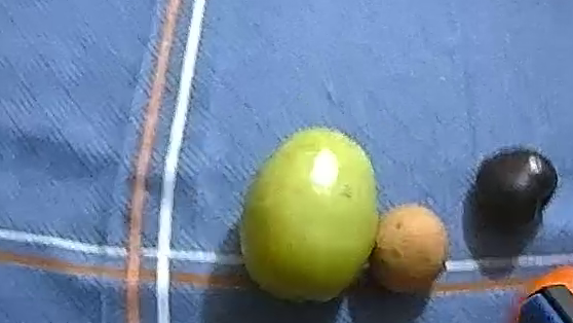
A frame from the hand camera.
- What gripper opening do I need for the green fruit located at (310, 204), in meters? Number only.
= 0.037
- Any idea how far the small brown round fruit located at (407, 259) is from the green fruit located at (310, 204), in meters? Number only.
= 0.035
